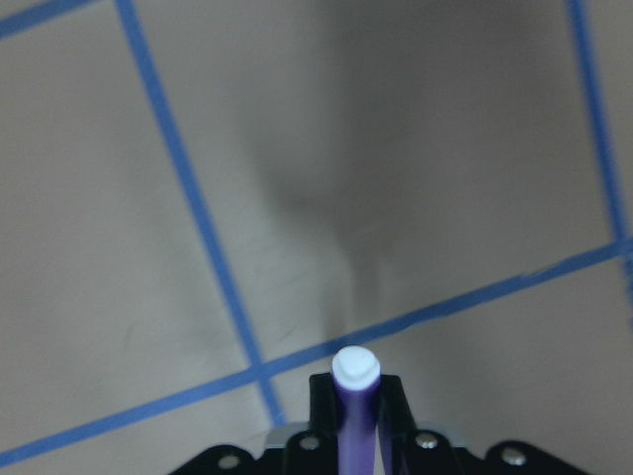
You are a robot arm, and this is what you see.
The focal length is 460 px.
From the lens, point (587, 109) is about 11.1 inches away.
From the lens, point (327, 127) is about 10.9 inches away.
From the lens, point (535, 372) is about 12.0 inches away.
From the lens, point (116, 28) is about 10.5 inches away.
